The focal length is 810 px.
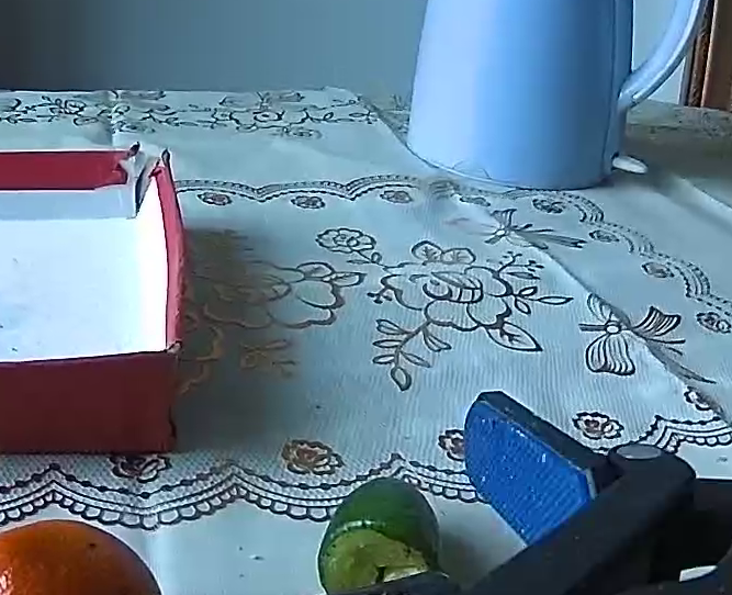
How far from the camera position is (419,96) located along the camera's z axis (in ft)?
1.862

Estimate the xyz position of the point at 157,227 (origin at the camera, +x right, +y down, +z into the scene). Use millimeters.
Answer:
(-88, -29, 340)

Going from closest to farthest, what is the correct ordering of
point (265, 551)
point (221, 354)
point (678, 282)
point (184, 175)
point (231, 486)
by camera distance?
1. point (265, 551)
2. point (231, 486)
3. point (221, 354)
4. point (678, 282)
5. point (184, 175)

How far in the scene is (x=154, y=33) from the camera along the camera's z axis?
3.828 ft

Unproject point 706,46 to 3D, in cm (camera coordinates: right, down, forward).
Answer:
(43.5, -29.3, 93.1)

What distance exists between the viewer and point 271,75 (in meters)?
1.187

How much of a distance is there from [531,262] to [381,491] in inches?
8.82

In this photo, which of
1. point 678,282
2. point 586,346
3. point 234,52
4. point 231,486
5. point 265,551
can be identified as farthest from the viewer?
point 234,52

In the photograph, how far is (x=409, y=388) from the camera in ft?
0.971

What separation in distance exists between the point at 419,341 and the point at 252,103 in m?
0.395

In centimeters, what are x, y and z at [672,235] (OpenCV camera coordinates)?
(18.8, -3.3, 47.8)

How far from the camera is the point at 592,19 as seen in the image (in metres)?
0.501

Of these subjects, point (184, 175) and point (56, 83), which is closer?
point (184, 175)

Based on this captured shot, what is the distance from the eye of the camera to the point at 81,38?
1.175 metres

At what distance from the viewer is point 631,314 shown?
0.371m

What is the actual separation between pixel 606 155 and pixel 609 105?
35 mm

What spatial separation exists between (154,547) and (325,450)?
69mm

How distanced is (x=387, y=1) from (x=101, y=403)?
1.016 metres

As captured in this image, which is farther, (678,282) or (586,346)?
(678,282)

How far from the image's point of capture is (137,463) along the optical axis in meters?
0.235

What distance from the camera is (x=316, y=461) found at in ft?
0.821

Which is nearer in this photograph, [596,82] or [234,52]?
[596,82]

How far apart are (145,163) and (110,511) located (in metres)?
0.216
